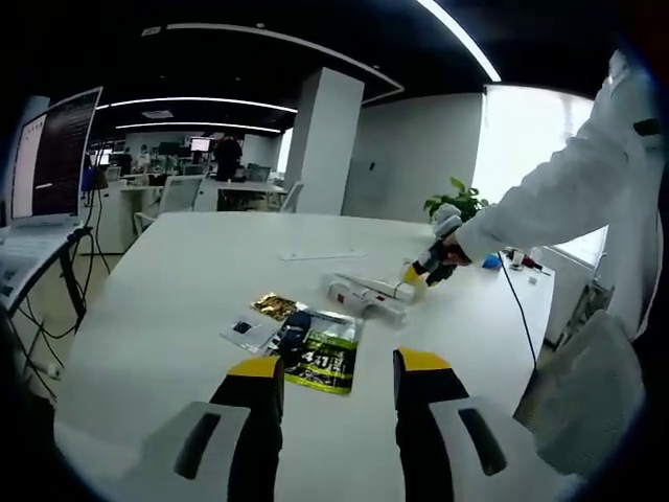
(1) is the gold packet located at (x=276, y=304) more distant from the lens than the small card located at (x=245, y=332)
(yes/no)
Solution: yes
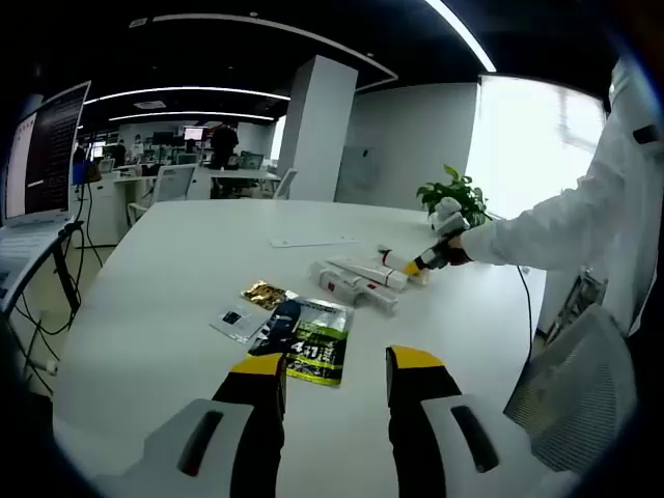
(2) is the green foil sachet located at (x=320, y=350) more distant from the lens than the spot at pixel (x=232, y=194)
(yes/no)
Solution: no
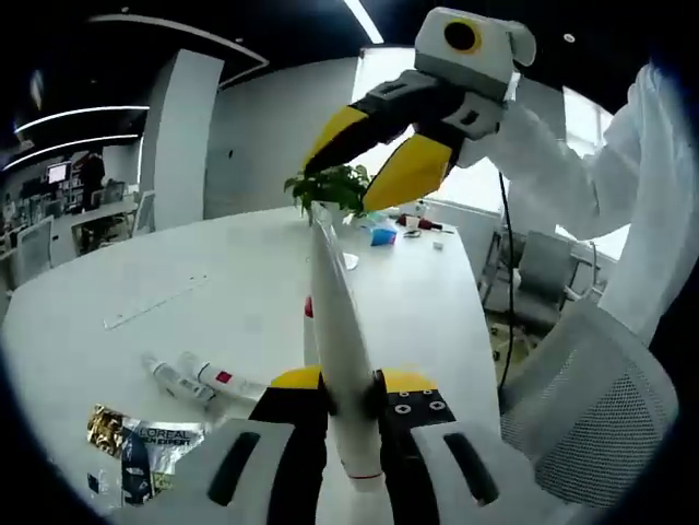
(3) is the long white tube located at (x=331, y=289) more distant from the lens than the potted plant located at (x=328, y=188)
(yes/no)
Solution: no
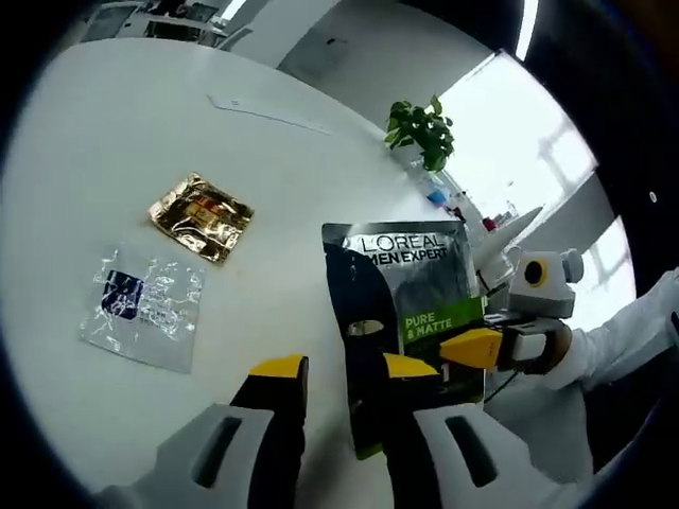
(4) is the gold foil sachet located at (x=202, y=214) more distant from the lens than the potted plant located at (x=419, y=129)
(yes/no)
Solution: no
